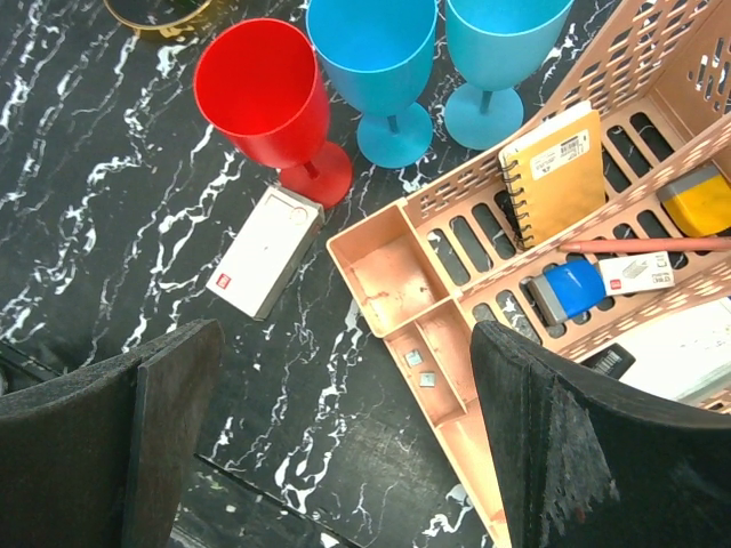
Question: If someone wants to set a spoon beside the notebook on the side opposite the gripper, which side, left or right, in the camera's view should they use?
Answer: Right

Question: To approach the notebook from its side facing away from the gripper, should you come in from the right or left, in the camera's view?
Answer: Right

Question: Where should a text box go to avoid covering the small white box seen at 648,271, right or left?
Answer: Left

